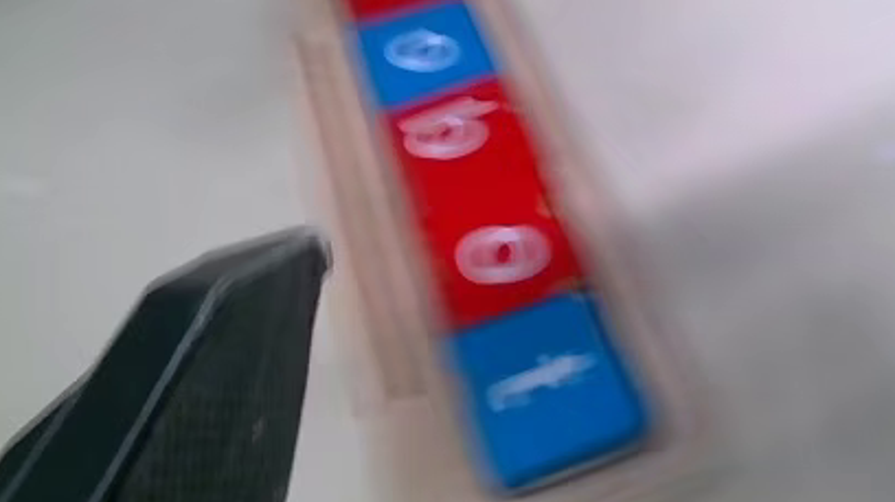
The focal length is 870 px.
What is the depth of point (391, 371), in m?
0.173
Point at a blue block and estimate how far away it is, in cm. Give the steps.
Location: (556, 404)
Edge pixels: (518, 312), (575, 467)
Apparent size = sqrt((575 - 518)^2 + (467 - 312)^2) = 165 px
True size: about 3.2 cm
Depth = focal length * true size / apparent size = 870 * 3.2 / 165 = 16.9 cm
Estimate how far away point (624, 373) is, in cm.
16.8
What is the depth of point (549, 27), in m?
0.228
